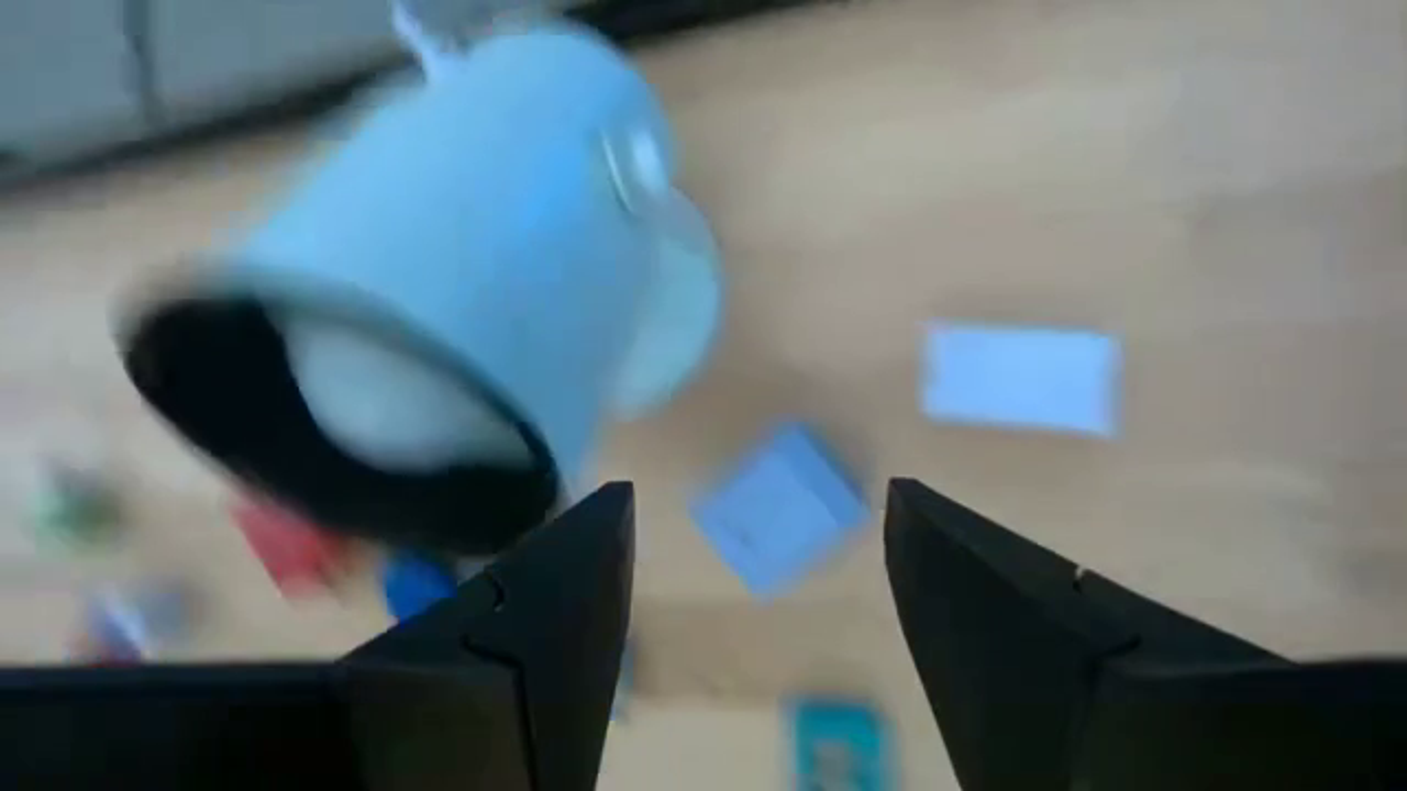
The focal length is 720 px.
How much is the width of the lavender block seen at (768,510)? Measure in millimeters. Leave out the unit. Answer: 61
